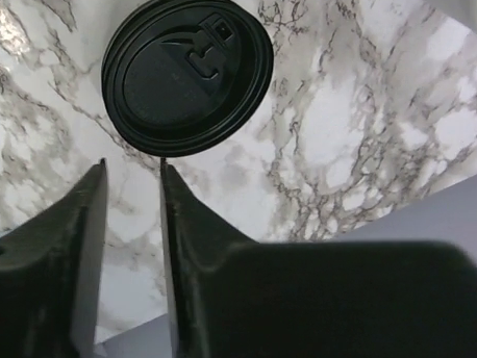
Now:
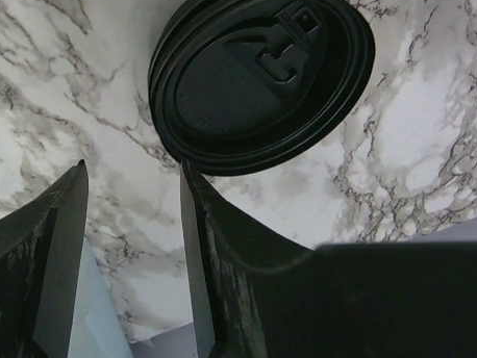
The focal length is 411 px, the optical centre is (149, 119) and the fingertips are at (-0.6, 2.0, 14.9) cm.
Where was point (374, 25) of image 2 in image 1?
[292, 39]
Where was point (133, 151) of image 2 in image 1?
[102, 139]
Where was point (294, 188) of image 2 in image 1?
[235, 181]
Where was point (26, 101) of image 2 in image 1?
[15, 87]
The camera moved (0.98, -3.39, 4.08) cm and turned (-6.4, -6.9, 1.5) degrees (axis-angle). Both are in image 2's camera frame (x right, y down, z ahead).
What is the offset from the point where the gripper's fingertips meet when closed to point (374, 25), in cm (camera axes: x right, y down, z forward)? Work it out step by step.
In image 1: (292, 39)
Lens distortion: small
With the camera's turn undone = (292, 39) rotated by (6.4, 6.9, -1.5) degrees = (353, -20)
Parallax in y = -20 - 25 = -45 px
Pixels from centre = -20 - 119 = -139 px
Depth = (focal length * move down - pixels from centre * move ahead) / parallax = (411 * (-3.39) - (-139) * 4.08) / (-45) = (-1393.29 - (-567.12)) / (-45) = -826.17 / (-45) = 18.4 cm
Right of the camera = (x - centre x) * depth / focal length = (374 - 149) * 18.4 / 411 = 10.1 cm
Down from the camera = (y - centre y) * depth / focal length = (25 - 119) * 18.4 / 411 = -4.2 cm
From the fingertips = (right, down, depth) - fingertips = (10.1, -4.2, 18.4) - (-0.6, 2.0, 14.9) = (10.7, -6.2, 3.5) cm
Would the fingertips close on that exact spot? no
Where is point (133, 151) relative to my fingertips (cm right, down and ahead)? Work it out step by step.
In image 1: (102, 139)
Lens distortion: small
With the camera's turn undone = (102, 139) rotated by (6.4, 6.9, -1.5) degrees = (152, 94)
Parallax in y = 94 - 151 = -57 px
Pixels from centre = 94 - 119 = -25 px
Depth = (focal length * move down - pixels from centre * move ahead) / parallax = (411 * (-3.39) - (-25) * 4.08) / (-57) = (-1393.29 - (-102)) / (-57) = -1291.29 / (-57) = 22.7 cm
Right of the camera = (x - centre x) * depth / focal length = (133 - 149) * 22.7 / 411 = -0.9 cm
Down from the camera = (y - centre y) * depth / focal length = (151 - 119) * 22.7 / 411 = 1.8 cm
From the fingertips = (right, down, depth) - fingertips = (-0.9, 1.8, 22.7) - (-0.6, 2.0, 14.9) = (-0.3, -0.2, 7.8) cm
Would the fingertips close on that exact spot? no
